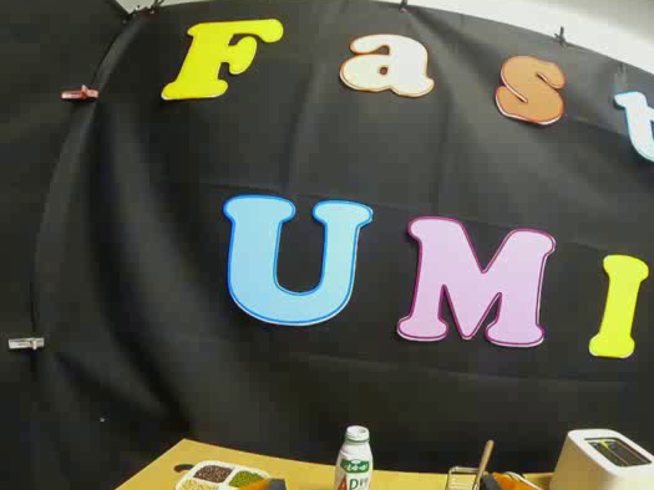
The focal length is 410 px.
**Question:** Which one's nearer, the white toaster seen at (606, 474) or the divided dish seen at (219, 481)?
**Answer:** white toaster

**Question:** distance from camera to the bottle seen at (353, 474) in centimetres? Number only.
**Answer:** 53.3

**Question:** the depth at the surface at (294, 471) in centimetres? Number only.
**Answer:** 69.8

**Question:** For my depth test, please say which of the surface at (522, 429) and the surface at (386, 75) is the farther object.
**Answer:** surface at (386, 75)

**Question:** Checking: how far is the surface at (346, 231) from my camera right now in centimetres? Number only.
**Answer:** 88.0

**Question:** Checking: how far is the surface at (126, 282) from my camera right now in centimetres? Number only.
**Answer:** 88.2

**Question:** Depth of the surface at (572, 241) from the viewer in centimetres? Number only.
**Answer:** 85.2

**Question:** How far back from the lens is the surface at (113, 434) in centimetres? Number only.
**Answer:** 80.5

